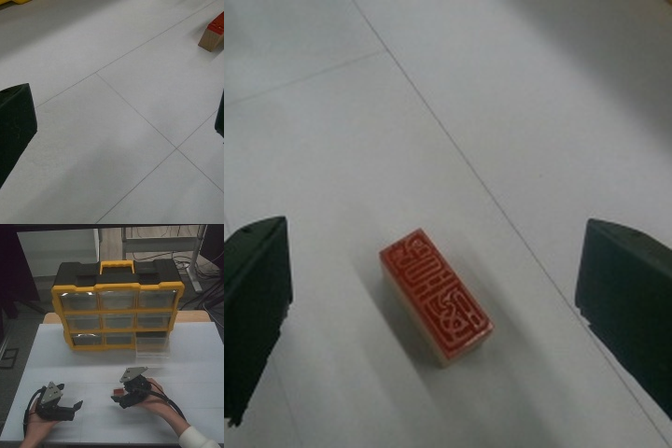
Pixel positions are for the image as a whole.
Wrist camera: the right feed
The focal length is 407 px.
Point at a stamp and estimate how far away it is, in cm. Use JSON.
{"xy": [434, 295], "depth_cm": 11.1}
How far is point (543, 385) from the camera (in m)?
0.12
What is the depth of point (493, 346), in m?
0.13
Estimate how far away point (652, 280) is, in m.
0.08
